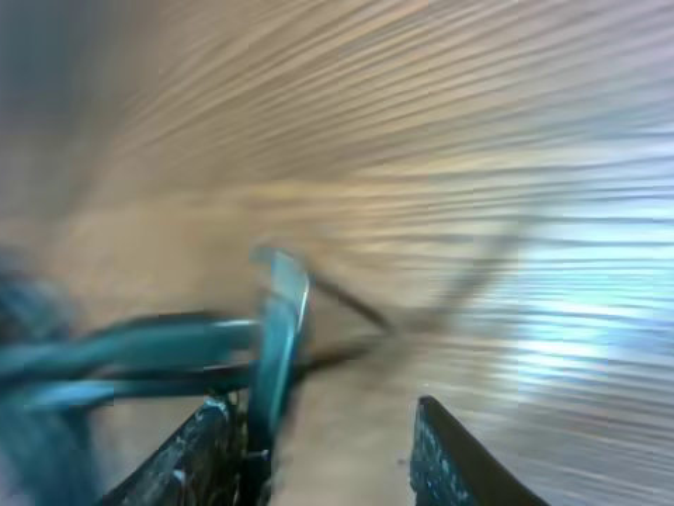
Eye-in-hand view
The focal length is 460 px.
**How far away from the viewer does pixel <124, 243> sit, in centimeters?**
35.1 centimeters.

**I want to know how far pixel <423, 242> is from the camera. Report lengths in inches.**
8.6 inches.

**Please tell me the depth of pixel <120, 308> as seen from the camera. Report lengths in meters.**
0.337 meters.

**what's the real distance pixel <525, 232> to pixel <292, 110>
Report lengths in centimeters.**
16.1 centimeters.

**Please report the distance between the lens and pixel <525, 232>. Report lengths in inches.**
7.7 inches.

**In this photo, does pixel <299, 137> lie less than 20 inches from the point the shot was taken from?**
Yes.

